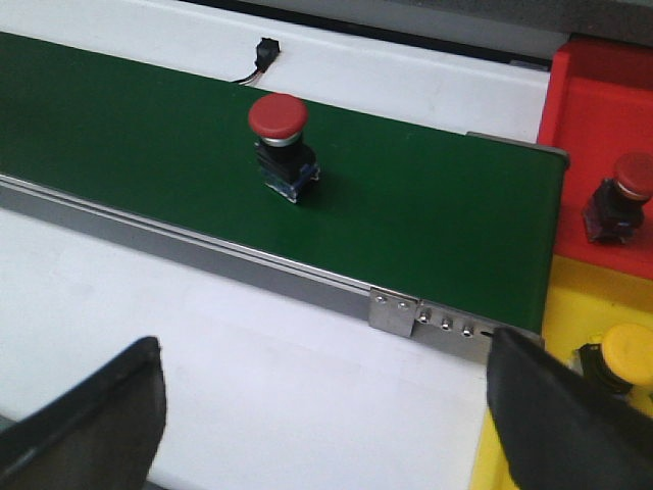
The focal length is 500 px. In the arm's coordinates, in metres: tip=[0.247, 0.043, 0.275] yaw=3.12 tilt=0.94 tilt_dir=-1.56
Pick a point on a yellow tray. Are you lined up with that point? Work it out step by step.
Yellow tray: pixel (567, 306)
Spot straight below the gripper: below the picture
Offset right in the picture ≈ 0.169 m
Offset up in the picture ≈ 0.128 m
Picture right, in the arm's axes = (cos(yaw), sin(yaw)) = (cos(3.12), sin(3.12)) = (-1.000, 0.022)
Picture up, in the arm's axes = (-sin(yaw), cos(yaw)) = (-0.022, -1.000)
Move = offset right * picture right + offset up * picture up = 0.169 * (-1.000, 0.022) + 0.128 * (-0.022, -1.000) = (-0.172, -0.124) m
Goal = tip + move = (0.247, 0.043) + (-0.172, -0.124) = (0.075, -0.081) m
Distance to move = sqrt((-0.172)^2 + (-0.124)^2) = 0.212 m
Lined up (within 0.02 m)? 0.212 >= 0.02, so no
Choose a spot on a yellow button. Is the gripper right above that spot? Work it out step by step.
Yellow button: pixel (614, 361)
Spot straight below the gripper: below the picture
Offset right in the picture ≈ 0.156 m
Offset up in the picture ≈ 0.061 m
Picture right, in the arm's axes = (cos(yaw), sin(yaw)) = (cos(3.12), sin(3.12)) = (-1.000, 0.022)
Picture up, in the arm's axes = (-sin(yaw), cos(yaw)) = (-0.022, -1.000)
Move = offset right * picture right + offset up * picture up = 0.156 * (-1.000, 0.022) + 0.061 * (-0.022, -1.000) = (-0.157, -0.058) m
Goal = tip + move = (0.247, 0.043) + (-0.157, -0.058) = (0.090, -0.015) m
Distance to move = sqrt((-0.157)^2 + (-0.058)^2) = 0.167 m
Lined up (within 0.02 m)? 0.167 >= 0.02, so no
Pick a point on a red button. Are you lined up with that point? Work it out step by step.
Red button: pixel (618, 197)
Spot straight below the gripper: below the picture
Offset right in the picture ≈ 0.202 m
Offset up in the picture ≈ 0.186 m
Picture right, in the arm's axes = (cos(yaw), sin(yaw)) = (cos(3.12), sin(3.12)) = (-1.000, 0.022)
Picture up, in the arm's axes = (-sin(yaw), cos(yaw)) = (-0.022, -1.000)
Move = offset right * picture right + offset up * picture up = 0.202 * (-1.000, 0.022) + 0.186 * (-0.022, -1.000) = (-0.206, -0.182) m
Goal = tip + move = (0.247, 0.043) + (-0.206, -0.182) = (0.041, -0.139) m
Distance to move = sqrt((-0.206)^2 + (-0.182)^2) = 0.275 m
Lined up (within 0.02 m)? 0.275 >= 0.02, so no
